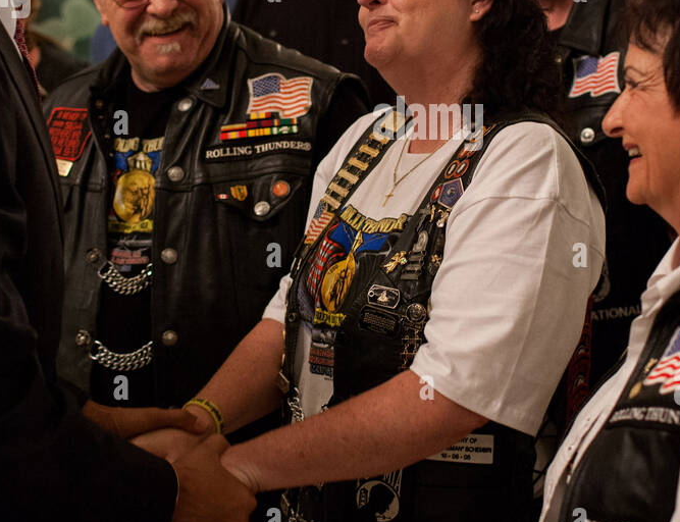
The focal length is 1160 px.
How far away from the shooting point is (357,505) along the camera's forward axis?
6.68 feet

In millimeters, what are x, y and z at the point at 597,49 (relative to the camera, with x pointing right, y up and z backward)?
(642, 526, -2840)

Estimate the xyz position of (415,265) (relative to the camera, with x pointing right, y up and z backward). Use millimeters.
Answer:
(127, -8, -1967)

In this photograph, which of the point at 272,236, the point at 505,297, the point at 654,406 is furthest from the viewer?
the point at 272,236

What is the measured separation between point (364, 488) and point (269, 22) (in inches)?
85.6

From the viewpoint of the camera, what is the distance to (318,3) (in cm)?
378

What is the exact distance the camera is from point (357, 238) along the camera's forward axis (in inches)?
82.9

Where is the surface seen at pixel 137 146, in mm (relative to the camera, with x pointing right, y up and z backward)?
(-472, 269, -2746)

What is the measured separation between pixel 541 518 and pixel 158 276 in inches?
46.7

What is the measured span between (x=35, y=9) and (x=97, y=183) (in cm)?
345

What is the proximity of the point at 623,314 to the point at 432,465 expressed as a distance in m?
0.80

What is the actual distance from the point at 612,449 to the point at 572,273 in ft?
1.42

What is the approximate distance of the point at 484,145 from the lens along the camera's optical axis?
6.49 ft

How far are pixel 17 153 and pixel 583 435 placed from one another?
0.89 m

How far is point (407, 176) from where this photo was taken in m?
2.10

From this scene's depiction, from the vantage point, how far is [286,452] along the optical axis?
1974mm

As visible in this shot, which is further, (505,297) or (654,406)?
(505,297)

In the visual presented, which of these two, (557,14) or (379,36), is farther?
(557,14)

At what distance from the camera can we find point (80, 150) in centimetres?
279

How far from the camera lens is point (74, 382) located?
8.91ft

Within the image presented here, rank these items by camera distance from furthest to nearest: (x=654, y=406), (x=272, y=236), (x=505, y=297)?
(x=272, y=236) → (x=505, y=297) → (x=654, y=406)

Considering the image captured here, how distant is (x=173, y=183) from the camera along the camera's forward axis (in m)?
2.65

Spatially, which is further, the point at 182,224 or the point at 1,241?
the point at 182,224
